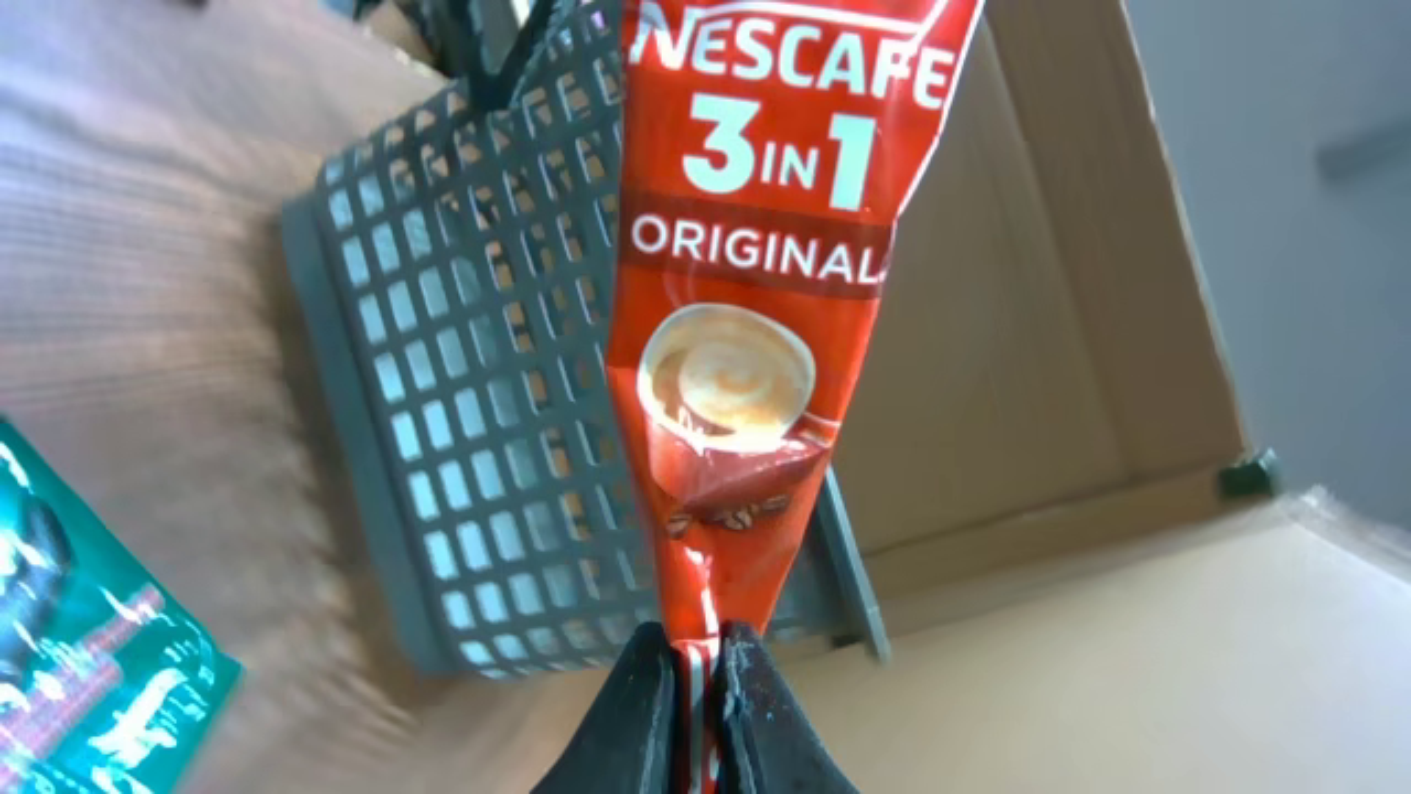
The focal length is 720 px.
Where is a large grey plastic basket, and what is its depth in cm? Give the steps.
Pixel: (453, 221)
Endpoints: (449, 90), (486, 673)
Span in pixels = √((486 - 449)² + (673 - 90)²) = 584 px
Physical span ≈ 33.2 cm
Distance = focal length × physical span / span in pixels = 720 × 33.2 / 584 = 40.9 cm
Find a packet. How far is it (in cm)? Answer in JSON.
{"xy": [120, 676], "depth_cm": 25.2}
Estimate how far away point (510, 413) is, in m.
0.39
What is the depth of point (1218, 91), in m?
2.09
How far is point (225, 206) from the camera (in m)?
0.40
